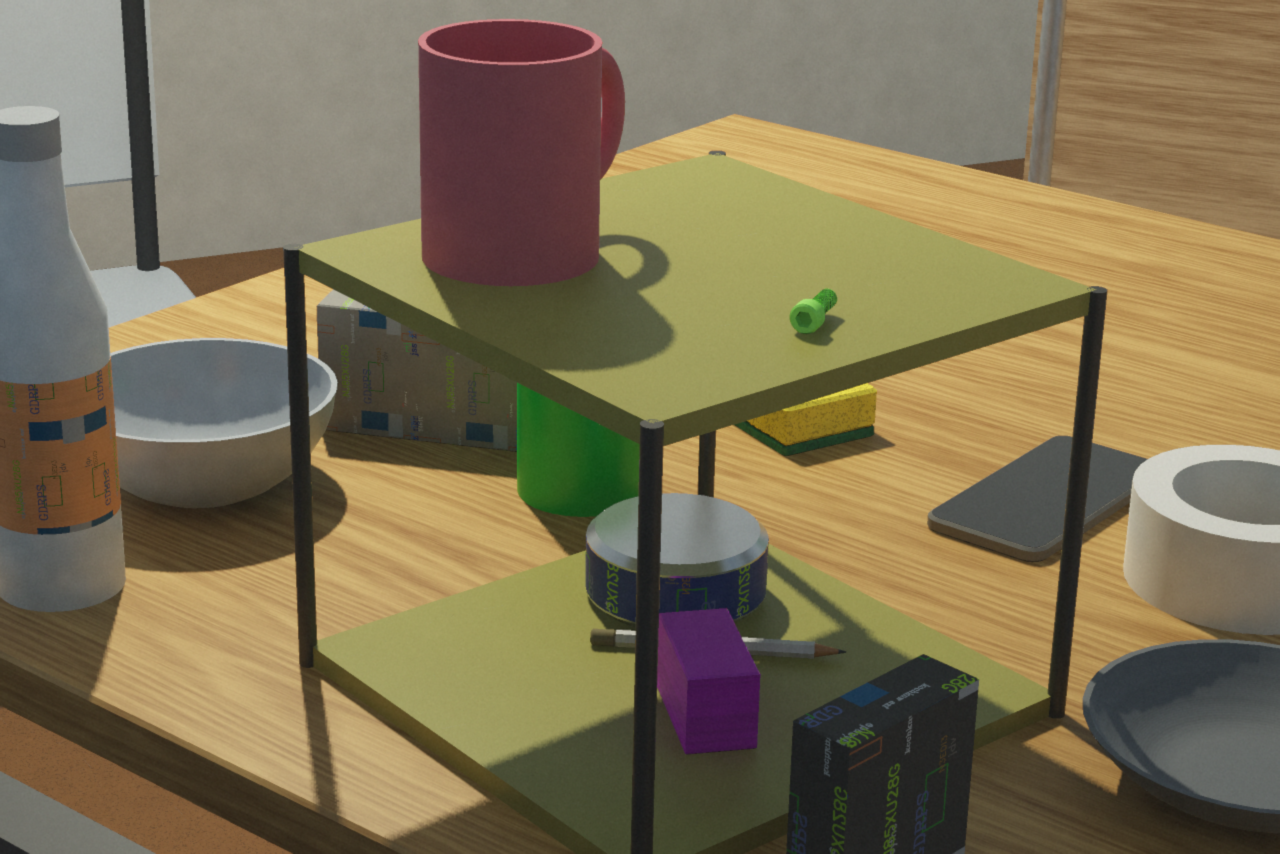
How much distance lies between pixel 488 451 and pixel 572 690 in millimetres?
286

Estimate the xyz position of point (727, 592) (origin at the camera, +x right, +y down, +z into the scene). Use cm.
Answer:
(4.0, 7.5, 111.2)

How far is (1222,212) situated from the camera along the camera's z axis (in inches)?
115.92

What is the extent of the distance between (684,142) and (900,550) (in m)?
0.717

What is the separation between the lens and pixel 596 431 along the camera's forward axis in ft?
4.057

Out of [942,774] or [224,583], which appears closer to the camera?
[942,774]

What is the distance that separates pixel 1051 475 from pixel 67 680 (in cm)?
52.2

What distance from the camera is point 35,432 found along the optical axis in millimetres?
1110

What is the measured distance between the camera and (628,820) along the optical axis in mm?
971

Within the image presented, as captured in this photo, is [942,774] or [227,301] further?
[227,301]

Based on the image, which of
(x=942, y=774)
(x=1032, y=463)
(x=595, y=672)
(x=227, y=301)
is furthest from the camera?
(x=227, y=301)

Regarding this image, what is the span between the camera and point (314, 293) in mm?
1552

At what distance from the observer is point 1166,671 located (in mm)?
1070

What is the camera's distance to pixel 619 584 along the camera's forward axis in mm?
1114

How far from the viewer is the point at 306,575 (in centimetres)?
108.4

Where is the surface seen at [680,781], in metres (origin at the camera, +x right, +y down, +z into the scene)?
(0.017, 0.145, 0.999)

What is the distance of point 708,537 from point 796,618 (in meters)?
0.056
